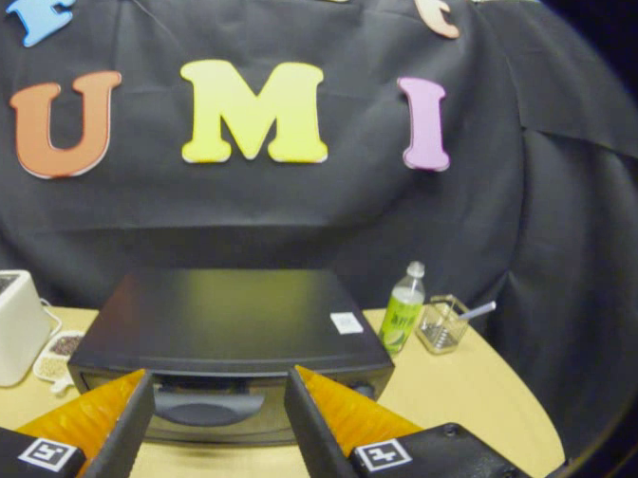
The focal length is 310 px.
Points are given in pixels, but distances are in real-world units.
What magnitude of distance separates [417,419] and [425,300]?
56.9 centimetres

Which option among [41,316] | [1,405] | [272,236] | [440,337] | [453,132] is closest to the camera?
[1,405]

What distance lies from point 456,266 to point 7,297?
1094 millimetres

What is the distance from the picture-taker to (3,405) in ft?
0.682

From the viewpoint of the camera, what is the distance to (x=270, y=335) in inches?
11.22

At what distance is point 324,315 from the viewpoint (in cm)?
33.3

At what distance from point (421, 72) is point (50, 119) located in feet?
3.373

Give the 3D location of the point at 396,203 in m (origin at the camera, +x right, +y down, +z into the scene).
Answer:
(0.212, -0.109, 0.818)

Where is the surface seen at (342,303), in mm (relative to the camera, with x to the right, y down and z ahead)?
(30, 86, 361)

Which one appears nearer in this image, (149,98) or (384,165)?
(149,98)

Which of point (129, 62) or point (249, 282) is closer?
point (249, 282)

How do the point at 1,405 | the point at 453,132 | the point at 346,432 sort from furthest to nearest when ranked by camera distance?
1. the point at 453,132
2. the point at 1,405
3. the point at 346,432

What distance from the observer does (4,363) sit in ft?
0.791

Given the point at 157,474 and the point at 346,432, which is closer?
the point at 346,432

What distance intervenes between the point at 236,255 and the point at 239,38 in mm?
657

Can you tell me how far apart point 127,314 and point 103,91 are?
2.158 ft

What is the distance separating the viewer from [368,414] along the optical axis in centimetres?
10.0

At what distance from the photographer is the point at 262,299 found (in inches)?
13.81

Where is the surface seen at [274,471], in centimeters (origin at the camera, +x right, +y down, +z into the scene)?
(-2.4, 31.0, 26.6)

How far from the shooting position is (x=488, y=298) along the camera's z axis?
96.5cm

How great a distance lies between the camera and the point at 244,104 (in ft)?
2.195

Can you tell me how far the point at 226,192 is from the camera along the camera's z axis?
68.3 centimetres

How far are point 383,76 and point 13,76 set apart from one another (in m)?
1.037
